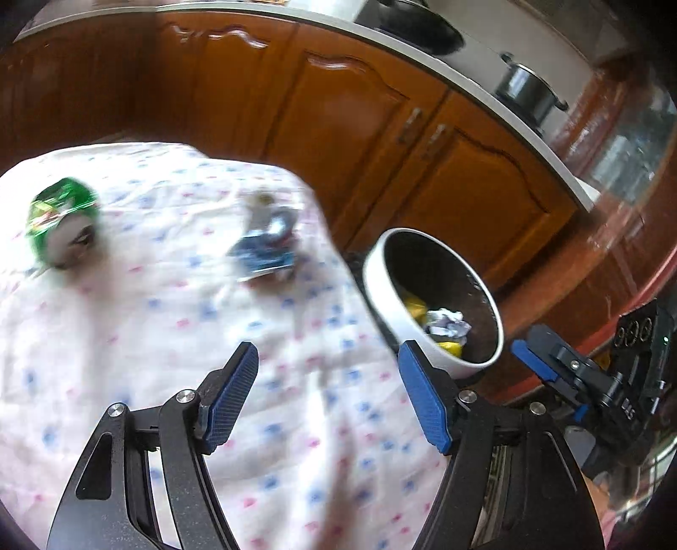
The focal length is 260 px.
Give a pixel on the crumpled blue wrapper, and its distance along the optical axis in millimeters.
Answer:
[267, 246], 197 millimeters

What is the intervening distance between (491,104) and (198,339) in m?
0.663

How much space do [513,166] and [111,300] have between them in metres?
0.744

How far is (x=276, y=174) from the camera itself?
1.058 feet

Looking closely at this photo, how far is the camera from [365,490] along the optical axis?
13.0 cm

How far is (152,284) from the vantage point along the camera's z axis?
16.4 centimetres

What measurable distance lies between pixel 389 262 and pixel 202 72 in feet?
3.100

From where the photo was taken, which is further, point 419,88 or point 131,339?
point 419,88

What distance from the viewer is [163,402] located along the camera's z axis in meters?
0.122

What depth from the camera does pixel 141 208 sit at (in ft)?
0.647

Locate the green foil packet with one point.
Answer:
(59, 216)

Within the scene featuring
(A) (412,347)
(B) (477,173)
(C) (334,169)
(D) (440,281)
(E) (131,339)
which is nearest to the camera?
(A) (412,347)

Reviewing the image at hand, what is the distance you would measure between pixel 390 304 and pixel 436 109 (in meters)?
0.530

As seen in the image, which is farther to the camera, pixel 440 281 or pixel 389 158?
pixel 389 158

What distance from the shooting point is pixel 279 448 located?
0.437ft

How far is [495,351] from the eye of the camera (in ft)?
0.827

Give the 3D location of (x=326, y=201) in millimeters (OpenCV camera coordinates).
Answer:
(3, -230, 758)

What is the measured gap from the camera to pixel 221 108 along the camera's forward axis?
0.709 meters

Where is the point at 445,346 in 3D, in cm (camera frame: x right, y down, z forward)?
(11.8, 6.7, 23.2)
